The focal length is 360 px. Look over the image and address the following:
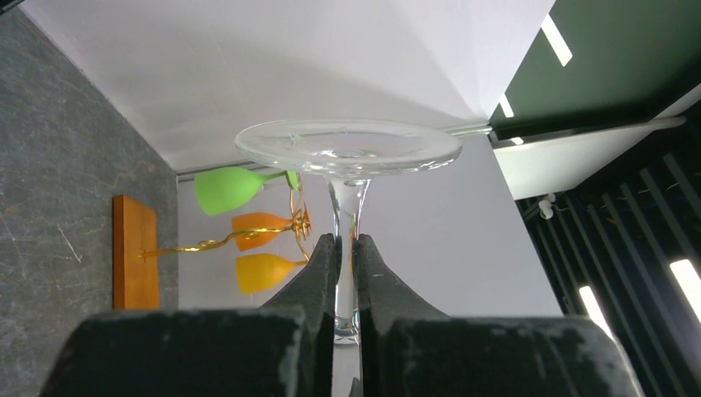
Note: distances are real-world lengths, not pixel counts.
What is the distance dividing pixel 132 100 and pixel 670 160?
2.362 metres

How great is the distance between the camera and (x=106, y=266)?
0.598 meters

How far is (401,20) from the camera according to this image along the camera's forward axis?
0.706 m

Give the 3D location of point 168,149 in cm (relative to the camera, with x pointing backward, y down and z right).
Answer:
(-91.0, -12.9, -48.1)

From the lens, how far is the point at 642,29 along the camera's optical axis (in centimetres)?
98.5

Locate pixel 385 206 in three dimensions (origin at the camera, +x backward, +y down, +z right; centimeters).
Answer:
(-101.5, 1.9, 8.4)

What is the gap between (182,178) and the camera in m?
1.011

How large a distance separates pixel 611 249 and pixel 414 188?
1.975 m

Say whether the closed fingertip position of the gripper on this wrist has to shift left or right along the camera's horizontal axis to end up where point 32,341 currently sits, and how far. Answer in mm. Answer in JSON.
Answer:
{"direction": "left", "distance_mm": 392}

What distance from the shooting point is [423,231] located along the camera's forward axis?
38.85 inches

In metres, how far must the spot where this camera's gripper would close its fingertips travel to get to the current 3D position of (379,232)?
0.841

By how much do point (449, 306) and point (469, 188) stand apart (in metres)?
0.348

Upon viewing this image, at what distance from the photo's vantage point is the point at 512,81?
1.066m

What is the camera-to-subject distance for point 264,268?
737 millimetres

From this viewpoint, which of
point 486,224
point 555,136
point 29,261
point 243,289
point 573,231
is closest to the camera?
point 29,261

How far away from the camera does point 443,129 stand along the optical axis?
1.111 metres

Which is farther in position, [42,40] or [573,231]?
[573,231]

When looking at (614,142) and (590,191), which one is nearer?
(614,142)

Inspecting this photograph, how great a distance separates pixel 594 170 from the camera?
166.7 centimetres

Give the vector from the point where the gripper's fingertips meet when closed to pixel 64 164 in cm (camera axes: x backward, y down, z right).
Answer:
(-39.2, -7.3, -44.4)

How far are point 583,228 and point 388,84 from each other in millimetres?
2231

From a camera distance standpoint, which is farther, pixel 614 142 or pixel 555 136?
pixel 614 142

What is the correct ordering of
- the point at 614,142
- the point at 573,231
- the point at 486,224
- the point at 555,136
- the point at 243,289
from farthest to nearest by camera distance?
the point at 573,231
the point at 614,142
the point at 555,136
the point at 486,224
the point at 243,289

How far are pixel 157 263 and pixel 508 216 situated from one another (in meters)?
0.893

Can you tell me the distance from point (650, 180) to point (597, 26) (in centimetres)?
150.4

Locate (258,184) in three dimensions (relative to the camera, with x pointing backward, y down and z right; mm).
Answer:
(-653, -29, -179)

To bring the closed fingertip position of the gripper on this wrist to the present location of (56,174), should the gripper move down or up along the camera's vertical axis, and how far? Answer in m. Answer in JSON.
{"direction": "up", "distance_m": 0.055}
